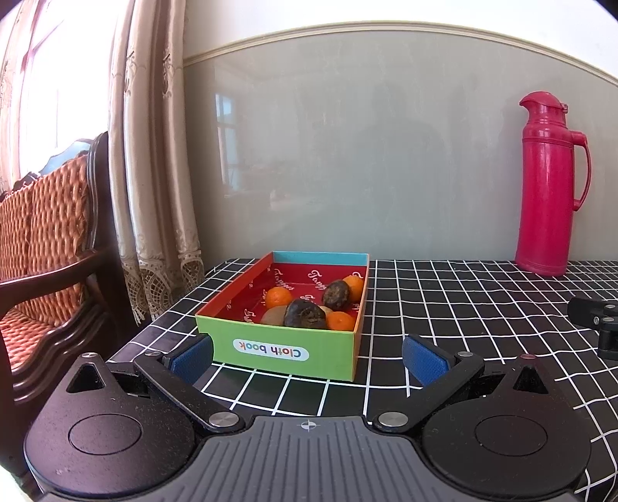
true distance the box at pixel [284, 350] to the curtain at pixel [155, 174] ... 21.5 in.
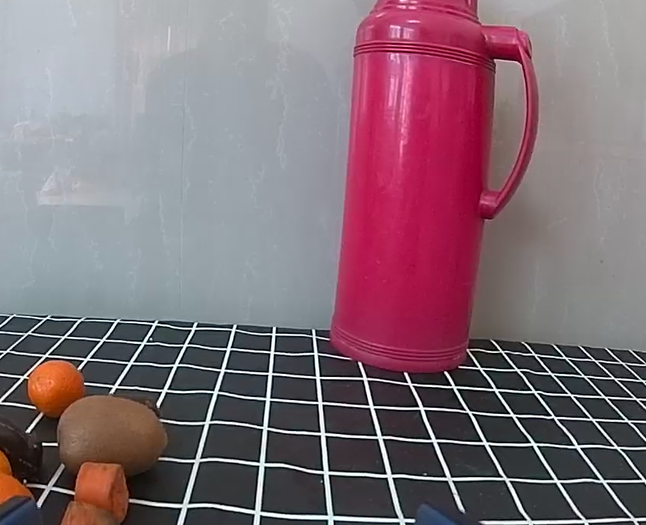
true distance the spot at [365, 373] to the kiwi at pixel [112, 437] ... 10.0 in.
